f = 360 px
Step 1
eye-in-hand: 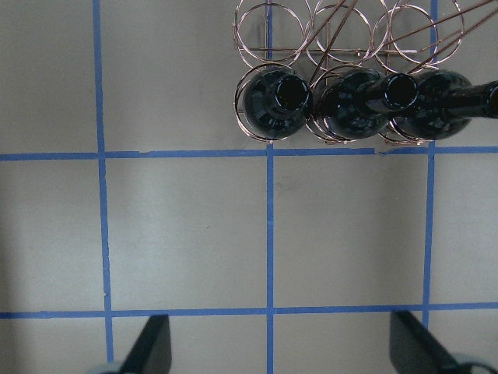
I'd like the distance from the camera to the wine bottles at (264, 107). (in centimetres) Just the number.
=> 33.6
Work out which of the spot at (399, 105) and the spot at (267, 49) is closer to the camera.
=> spot at (399, 105)
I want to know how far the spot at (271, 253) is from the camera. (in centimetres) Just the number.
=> 53.6
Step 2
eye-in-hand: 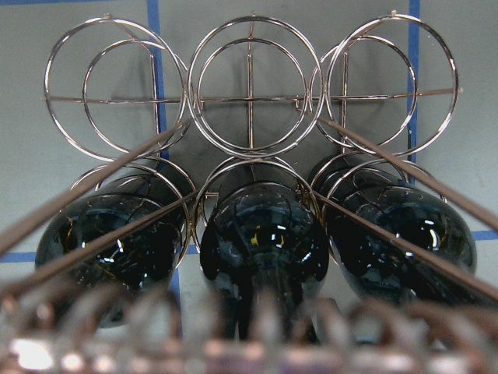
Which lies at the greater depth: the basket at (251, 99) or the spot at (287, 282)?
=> basket at (251, 99)
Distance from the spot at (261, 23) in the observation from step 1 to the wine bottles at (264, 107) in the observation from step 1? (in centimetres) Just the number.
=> 23.0
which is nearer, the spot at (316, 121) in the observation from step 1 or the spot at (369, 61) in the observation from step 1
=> spot at (316, 121) in the observation from step 1
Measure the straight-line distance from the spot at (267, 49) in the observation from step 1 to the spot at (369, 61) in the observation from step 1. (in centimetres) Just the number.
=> 14.8
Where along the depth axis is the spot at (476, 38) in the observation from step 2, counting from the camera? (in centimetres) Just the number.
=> 33.3
